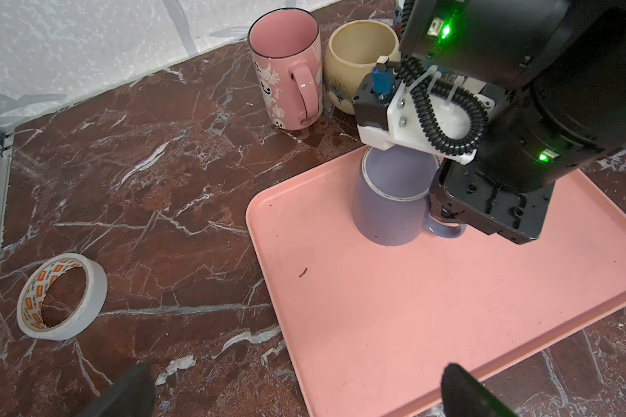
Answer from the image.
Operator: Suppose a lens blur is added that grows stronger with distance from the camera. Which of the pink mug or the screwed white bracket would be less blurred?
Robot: the screwed white bracket
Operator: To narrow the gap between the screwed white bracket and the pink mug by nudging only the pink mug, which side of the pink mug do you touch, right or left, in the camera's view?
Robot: left
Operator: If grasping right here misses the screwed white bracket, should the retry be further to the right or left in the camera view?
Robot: right
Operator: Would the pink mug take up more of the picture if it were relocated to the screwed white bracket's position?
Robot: yes
